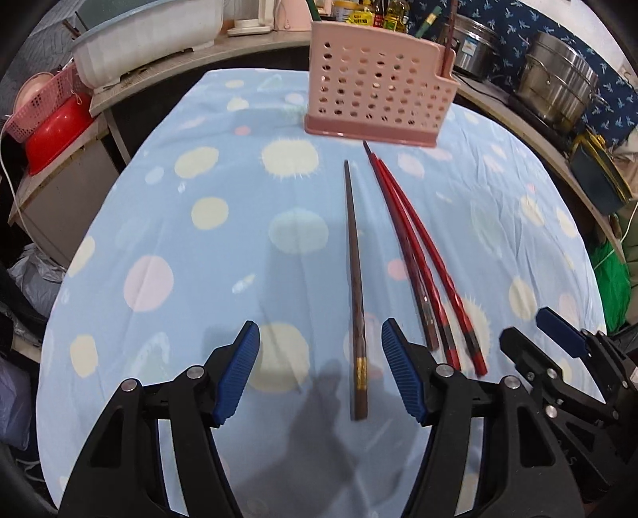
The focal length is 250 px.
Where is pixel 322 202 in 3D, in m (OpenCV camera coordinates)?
(0.003, -0.051, 0.218)

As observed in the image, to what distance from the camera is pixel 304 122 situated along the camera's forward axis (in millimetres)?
290

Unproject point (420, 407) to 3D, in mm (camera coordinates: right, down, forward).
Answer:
(32, 48, 64)

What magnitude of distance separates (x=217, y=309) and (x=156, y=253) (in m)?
0.078

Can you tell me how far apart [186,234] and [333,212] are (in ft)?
0.425

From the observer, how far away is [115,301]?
0.143 m

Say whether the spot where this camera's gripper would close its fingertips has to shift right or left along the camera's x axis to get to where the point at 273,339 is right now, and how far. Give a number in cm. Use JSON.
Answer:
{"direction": "left", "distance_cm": 2.9}

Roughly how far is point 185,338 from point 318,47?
291mm

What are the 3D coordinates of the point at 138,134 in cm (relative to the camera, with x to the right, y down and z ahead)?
(-42.8, -29.3, 40.5)

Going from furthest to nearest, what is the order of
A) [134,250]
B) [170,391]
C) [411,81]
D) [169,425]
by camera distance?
[411,81]
[134,250]
[169,425]
[170,391]

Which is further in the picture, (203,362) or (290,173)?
(290,173)

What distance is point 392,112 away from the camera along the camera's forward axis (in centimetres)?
25.0

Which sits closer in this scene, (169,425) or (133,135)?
(169,425)

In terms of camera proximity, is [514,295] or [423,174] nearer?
[514,295]

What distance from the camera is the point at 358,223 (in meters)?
0.208

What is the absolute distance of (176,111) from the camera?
0.289 meters

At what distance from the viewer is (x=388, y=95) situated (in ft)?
0.755

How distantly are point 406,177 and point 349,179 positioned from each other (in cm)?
6.8

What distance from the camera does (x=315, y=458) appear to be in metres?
0.112

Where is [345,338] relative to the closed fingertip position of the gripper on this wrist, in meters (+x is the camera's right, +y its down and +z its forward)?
(0.018, 0.019, 0.026)

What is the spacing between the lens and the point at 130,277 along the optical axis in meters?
0.156

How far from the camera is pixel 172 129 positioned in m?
0.265

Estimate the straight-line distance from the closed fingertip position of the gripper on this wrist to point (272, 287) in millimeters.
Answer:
54

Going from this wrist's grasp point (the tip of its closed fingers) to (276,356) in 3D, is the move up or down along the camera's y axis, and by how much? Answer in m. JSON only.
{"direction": "down", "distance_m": 0.027}

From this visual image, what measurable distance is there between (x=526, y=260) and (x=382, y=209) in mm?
184

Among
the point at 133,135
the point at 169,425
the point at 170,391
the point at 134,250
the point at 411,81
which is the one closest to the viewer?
the point at 170,391

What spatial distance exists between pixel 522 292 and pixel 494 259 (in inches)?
1.92
